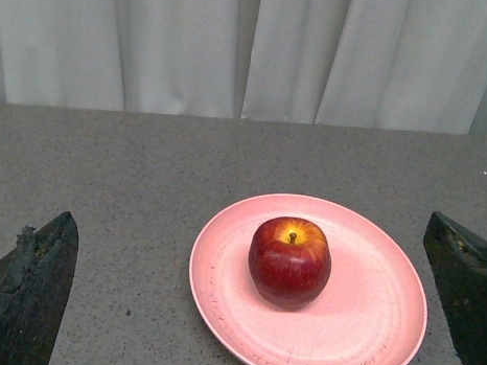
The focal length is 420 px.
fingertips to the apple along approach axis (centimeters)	19.0
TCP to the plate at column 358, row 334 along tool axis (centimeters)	16.4
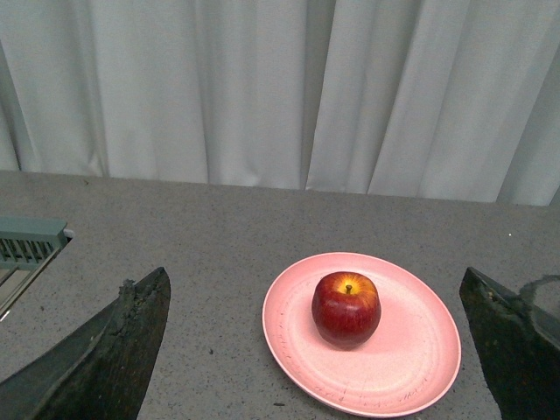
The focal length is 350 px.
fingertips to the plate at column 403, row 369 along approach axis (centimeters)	16.4
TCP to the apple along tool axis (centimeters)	18.7
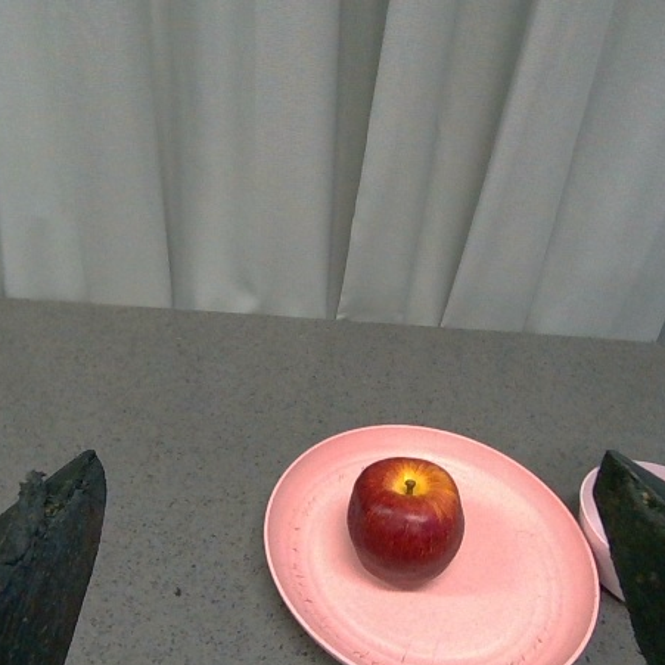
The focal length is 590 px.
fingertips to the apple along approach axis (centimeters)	18.7
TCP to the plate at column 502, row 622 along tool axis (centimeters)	16.5
